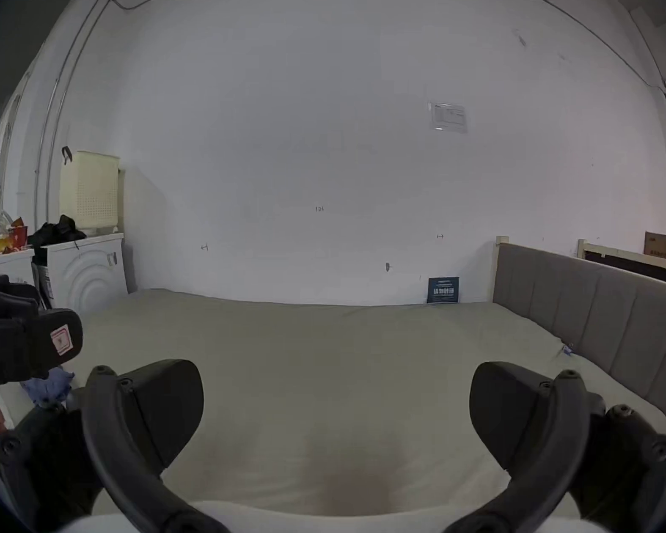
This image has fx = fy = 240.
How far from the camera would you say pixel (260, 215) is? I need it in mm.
1147 millimetres

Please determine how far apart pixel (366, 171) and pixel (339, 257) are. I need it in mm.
439 millimetres

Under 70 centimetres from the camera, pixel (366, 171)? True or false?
False

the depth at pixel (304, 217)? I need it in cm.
113.7 centimetres

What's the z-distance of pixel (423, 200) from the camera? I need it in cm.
109.2 centimetres

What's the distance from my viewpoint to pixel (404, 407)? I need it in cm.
47.3 centimetres

